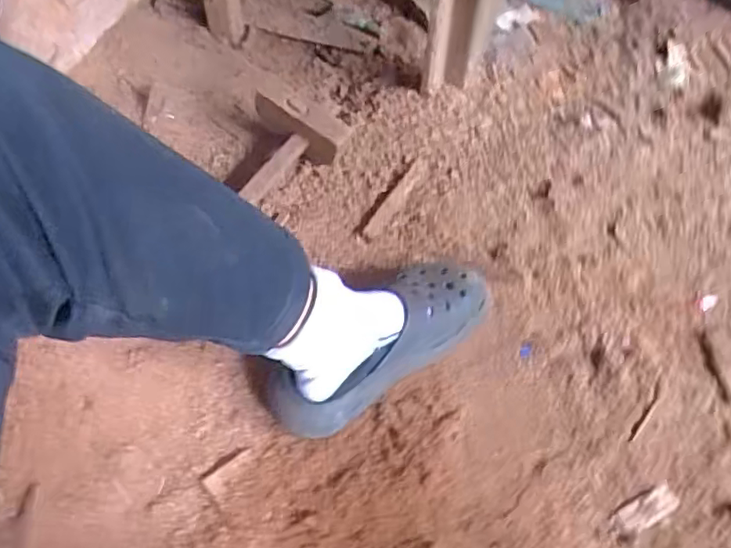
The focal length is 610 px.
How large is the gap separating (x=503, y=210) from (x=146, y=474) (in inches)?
20.32

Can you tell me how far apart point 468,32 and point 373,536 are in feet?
2.235

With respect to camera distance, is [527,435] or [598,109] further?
[598,109]

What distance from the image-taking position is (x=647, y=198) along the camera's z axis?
806 millimetres

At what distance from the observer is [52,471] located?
0.581 m

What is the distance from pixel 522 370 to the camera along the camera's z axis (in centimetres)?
66.4

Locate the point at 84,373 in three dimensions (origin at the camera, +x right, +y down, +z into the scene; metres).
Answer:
(-0.290, 0.103, 0.633)

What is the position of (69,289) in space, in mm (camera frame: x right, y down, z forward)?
(-161, 8, 334)

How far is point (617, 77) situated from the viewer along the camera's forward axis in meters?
0.949

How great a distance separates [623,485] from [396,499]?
0.225 meters

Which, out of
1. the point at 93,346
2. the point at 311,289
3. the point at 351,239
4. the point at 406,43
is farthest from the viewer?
the point at 406,43

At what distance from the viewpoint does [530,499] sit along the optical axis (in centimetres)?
57.9

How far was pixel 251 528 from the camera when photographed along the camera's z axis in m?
0.550

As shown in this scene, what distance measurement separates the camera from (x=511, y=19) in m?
1.019

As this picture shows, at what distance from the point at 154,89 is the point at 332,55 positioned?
11.01 inches

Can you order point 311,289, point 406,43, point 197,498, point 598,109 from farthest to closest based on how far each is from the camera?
point 406,43
point 598,109
point 197,498
point 311,289

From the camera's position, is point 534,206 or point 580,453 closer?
point 580,453

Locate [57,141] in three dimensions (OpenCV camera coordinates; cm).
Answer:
(-15.0, -6.5, 29.8)

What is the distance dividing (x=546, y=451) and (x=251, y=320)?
1.119ft

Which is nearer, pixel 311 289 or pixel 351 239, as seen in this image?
pixel 311 289

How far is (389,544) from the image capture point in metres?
0.541

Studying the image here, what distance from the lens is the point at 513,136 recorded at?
86.1cm

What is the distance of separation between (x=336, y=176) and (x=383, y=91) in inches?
7.21
